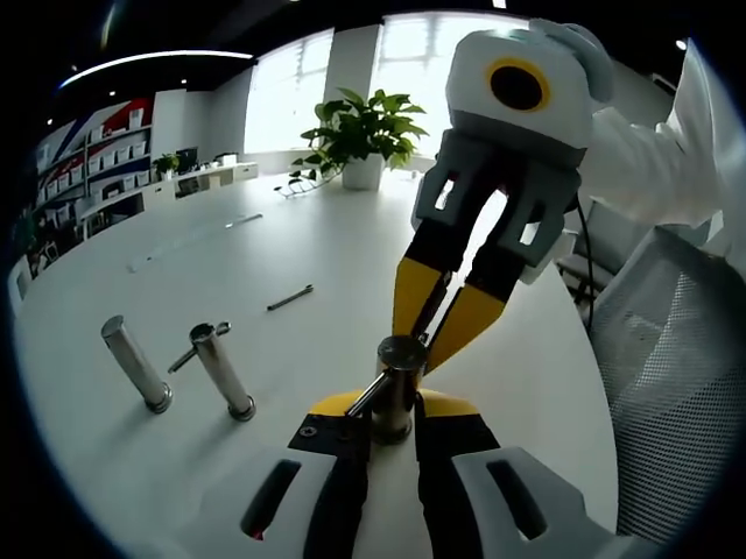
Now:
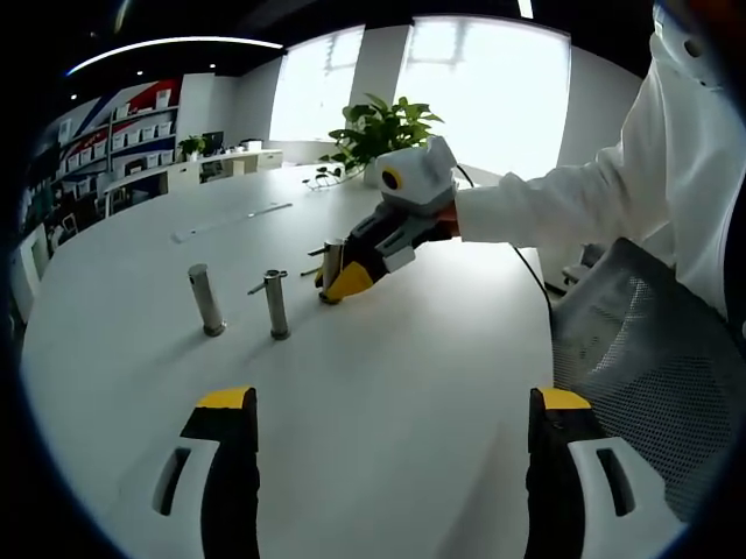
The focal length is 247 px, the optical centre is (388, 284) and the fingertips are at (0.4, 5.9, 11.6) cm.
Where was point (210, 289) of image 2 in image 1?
[134, 351]
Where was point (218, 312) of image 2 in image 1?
[155, 380]
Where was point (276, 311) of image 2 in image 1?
[225, 382]
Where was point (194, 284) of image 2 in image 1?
[110, 347]
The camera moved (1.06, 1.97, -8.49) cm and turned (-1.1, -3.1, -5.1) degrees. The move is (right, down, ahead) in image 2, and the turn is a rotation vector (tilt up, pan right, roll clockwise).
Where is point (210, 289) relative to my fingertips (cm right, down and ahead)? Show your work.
Same point in image 1: (134, 351)
Lens distortion: too large to triangulate
Depth ≈ 16.8 cm
Right of the camera ≈ -15.0 cm
Down from the camera ≈ 0.4 cm
From the fingertips = (right, down, depth) − fingertips = (-15.0, 0.4, 16.8) − (0.4, 5.9, 11.6) = (-15.4, -5.5, 5.2) cm
If I closed now, would that point be between the fingertips? no
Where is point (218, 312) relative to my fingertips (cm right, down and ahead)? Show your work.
Same point in image 1: (155, 380)
Lens distortion: too large to triangulate
Depth ≈ 18.5 cm
Right of the camera ≈ -15.5 cm
Down from the camera ≈ 2.6 cm
From the fingertips = (right, down, depth) − fingertips = (-15.5, 2.6, 18.5) − (0.4, 5.9, 11.6) = (-15.9, -3.3, 6.9) cm
If I closed now, would that point be between the fingertips? no
